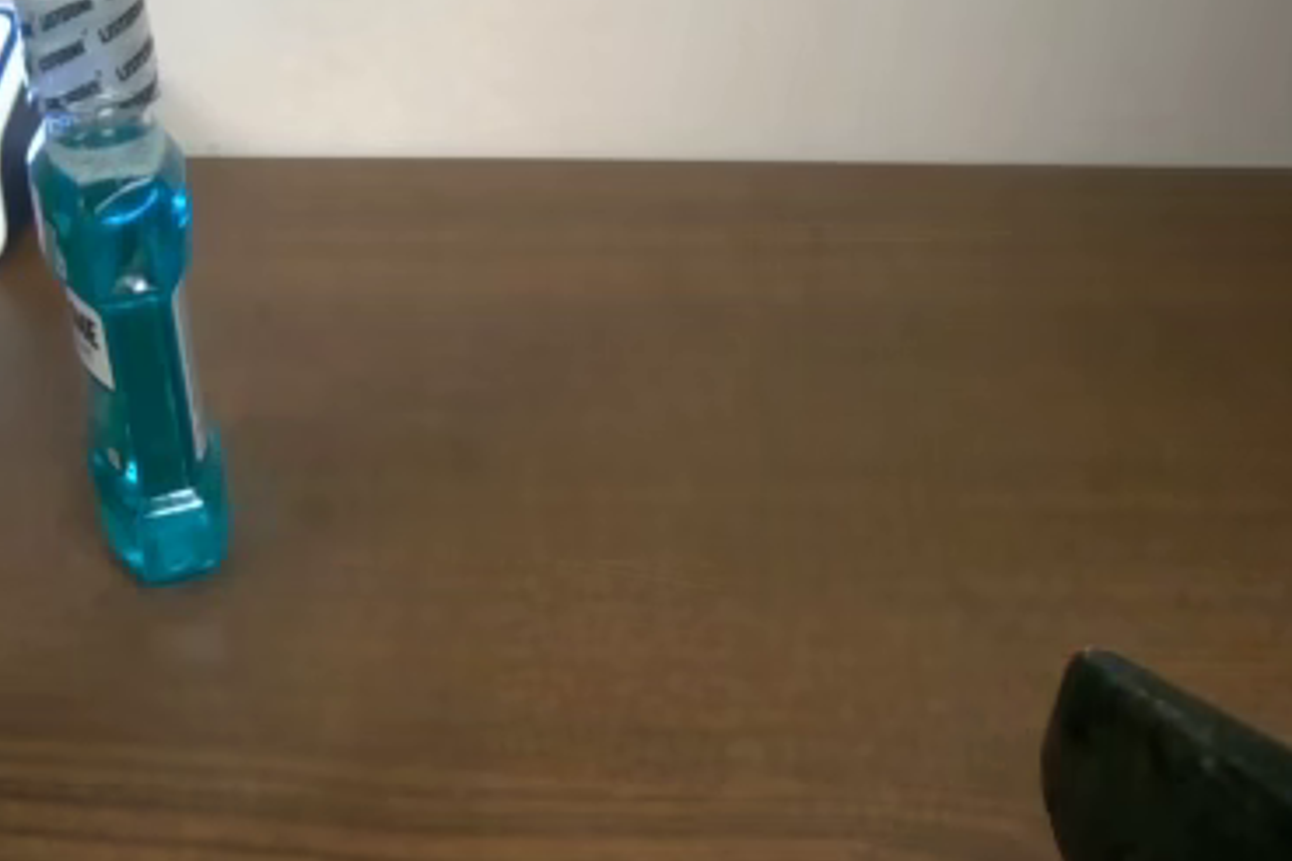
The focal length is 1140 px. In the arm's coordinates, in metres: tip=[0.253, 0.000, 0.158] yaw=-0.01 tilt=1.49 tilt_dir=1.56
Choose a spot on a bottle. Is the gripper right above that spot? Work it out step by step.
Bottle: at (106, 169)
Going straight down, the gripper lands: below the picture
Offset right in the picture ≈ -0.096 m
Offset up in the picture ≈ 0.191 m
Picture right, in the arm's axes = (cos(yaw), sin(yaw)) = (cos(-0.01), sin(-0.01)) = (1.000, -0.010)
Picture up, in the arm's axes = (-sin(yaw), cos(yaw)) = (0.010, 1.000)
Move = offset right × picture right + offset up × picture up = -0.096 × (1.000, -0.010) + 0.191 × (0.010, 1.000) = (-0.094, 0.192) m
Target = tip + move = (0.253, 0.000) + (-0.094, 0.192) = (0.159, 0.192) m
Length of the move = √((-0.094)² + 0.192²) = 0.214 m
Lined up (within 0.02 m)? 0.214 ≥ 0.02, so no
